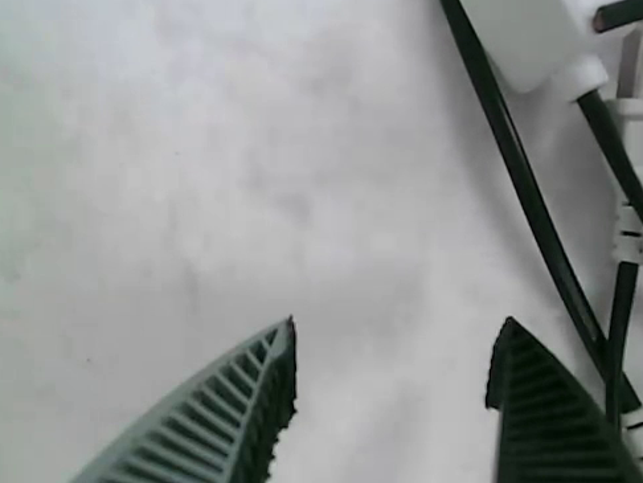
How far apart are point (60, 156) and point (306, 119) in real space, point to point? 2.4 inches
In this picture, how far from the camera is point (306, 119)? 5.6 inches
Is it more than 13 inches from the camera to point (60, 156)? Yes or no? No
How far is point (335, 377) from where the picture was taken? 5.7 inches
Point (621, 54) to point (122, 269), how far? 4.9 inches
How much is the distance from point (638, 94) to point (335, 377)? 3.6 inches
Can you tell how far point (122, 269) is from the camera? 5.8 inches
